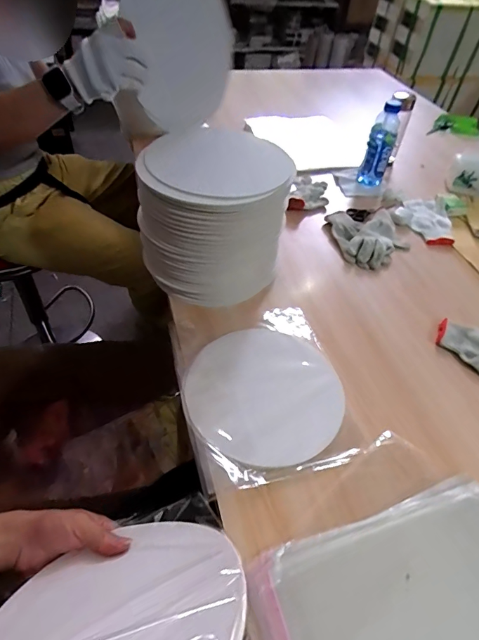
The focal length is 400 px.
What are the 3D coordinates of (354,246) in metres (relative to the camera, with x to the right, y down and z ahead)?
(0.252, -0.161, 0.871)

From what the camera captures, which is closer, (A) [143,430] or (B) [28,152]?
(B) [28,152]

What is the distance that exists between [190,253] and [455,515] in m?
0.539

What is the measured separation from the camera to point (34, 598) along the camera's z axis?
1.266ft

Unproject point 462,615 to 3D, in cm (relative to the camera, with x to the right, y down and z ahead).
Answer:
(24.9, 33.0, 44.4)

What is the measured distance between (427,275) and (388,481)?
480mm

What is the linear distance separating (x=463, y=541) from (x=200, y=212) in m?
0.563

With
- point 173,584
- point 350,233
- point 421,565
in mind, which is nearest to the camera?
point 173,584

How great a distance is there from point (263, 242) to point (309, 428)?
0.324m

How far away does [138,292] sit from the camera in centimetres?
111.4

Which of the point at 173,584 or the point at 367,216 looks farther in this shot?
the point at 367,216

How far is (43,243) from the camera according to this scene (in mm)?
952

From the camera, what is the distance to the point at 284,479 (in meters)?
0.534

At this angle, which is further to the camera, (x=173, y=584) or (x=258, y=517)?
(x=258, y=517)

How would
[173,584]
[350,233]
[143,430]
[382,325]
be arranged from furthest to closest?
1. [143,430]
2. [350,233]
3. [382,325]
4. [173,584]

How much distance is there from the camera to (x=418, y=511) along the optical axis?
0.519 m

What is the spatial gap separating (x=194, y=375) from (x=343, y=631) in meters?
0.368

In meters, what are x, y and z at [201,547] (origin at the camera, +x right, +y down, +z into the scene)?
(-0.038, 0.224, 0.392)

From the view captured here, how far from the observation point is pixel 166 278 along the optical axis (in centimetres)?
73.5

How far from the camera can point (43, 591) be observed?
15.41 inches

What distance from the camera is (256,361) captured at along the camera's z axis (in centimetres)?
65.5

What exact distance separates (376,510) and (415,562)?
0.221 ft

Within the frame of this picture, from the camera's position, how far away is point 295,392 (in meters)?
0.622
